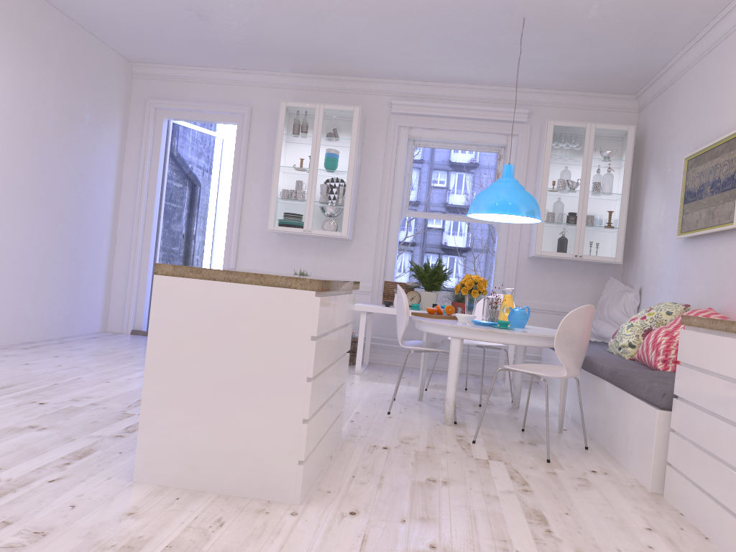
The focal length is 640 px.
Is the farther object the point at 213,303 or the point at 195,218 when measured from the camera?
the point at 195,218

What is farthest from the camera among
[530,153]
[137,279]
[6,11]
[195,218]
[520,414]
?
[195,218]

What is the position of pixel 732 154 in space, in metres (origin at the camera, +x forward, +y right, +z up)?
(4.03, 2.30, 0.77)

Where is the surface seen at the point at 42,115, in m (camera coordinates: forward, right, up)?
(5.51, -2.81, 1.39)

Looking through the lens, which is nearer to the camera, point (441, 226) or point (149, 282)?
point (149, 282)

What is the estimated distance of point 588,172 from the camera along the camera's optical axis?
604cm

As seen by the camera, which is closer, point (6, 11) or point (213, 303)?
point (213, 303)

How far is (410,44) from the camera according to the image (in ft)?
18.2

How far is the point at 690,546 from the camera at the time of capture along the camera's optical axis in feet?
7.71

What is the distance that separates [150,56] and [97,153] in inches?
45.9

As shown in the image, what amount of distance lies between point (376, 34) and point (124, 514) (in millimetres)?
4433

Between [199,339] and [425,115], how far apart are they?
15.6 feet

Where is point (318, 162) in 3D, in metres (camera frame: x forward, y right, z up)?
(6.32, -0.50, 1.13)

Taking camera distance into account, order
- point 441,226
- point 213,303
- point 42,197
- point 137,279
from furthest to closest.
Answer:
point 441,226
point 137,279
point 42,197
point 213,303

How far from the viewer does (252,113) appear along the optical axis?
681 centimetres

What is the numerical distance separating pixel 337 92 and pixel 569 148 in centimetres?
244

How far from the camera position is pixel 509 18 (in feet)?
15.8

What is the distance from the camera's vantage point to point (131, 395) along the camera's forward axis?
12.9 ft

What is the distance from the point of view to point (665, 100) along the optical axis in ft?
18.4

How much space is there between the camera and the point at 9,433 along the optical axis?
2905 mm

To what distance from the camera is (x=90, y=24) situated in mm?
5850

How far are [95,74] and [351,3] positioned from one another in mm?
2899

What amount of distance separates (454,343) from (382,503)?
64.8 inches
